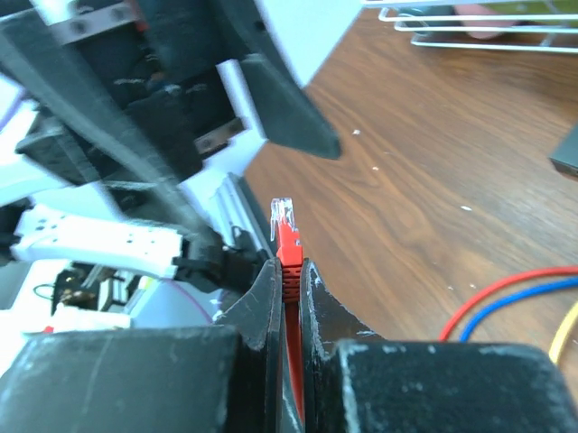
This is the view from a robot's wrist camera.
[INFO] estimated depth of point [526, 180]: 35 cm.
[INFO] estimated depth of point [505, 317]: 32 cm.
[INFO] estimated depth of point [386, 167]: 49 cm.
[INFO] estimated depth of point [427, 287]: 39 cm.
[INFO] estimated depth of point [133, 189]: 19 cm.
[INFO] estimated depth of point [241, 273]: 57 cm.
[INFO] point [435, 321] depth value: 37 cm.
